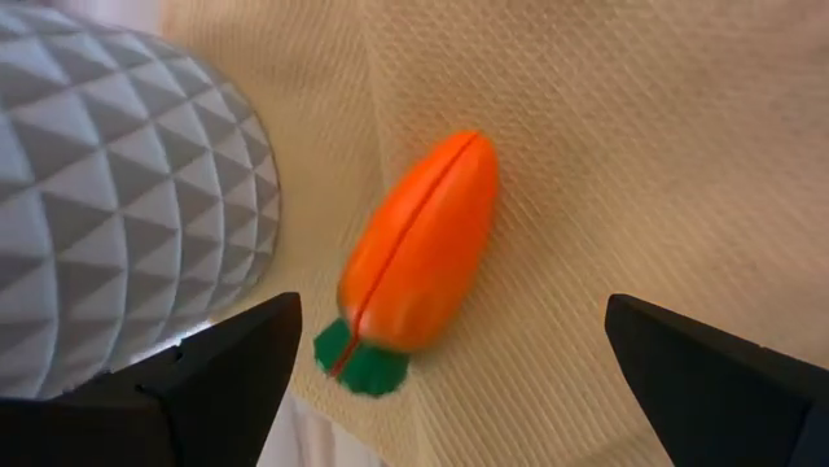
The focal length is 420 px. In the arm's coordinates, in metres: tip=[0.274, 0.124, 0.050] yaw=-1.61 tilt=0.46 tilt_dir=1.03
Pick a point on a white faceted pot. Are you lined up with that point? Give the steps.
White faceted pot: at (117, 195)
Going straight down, the gripper lands at: (500, 273)
Error right in the image ≈ -0.085 m
Error up in the image ≈ 0.030 m
Image right, in the arm's axes = (cos(yaw), sin(yaw)) = (cos(-1.61), sin(-1.61)) = (-0.039, -0.999)
Image up, in the arm's axes = (-sin(yaw), cos(yaw)) = (0.999, -0.039)
Move = error right · image right + error up · image up = -0.085 · (-0.039, -0.999) + 0.030 · (0.999, -0.039) = (0.033, 0.084) m
New position = tip + move = (0.274, 0.124) + (0.033, 0.084) = (0.307, 0.208) m
Distance to move = √(0.033² + 0.084²) = 0.090 m
Lined up (within 0.02 m)? 0.090 ≥ 0.02, so no
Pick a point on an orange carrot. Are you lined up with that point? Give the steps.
Orange carrot: at (415, 260)
Going straight down, the gripper lands at: (500, 273)
Error right in the image ≈ -0.020 m
Error up in the image ≈ 0.008 m
Image right, in the arm's axes = (cos(yaw), sin(yaw)) = (cos(-1.61), sin(-1.61)) = (-0.039, -0.999)
Image up, in the arm's axes = (-sin(yaw), cos(yaw)) = (0.999, -0.039)
Move = error right · image right + error up · image up = -0.020 · (-0.039, -0.999) + 0.008 · (0.999, -0.039) = (0.009, 0.020) m
New position = tip + move = (0.274, 0.124) + (0.009, 0.020) = (0.283, 0.144) m
Distance to move = √(0.009² + 0.020²) = 0.022 m
Lined up (within 0.02 m)? 0.022 ≥ 0.02, so no
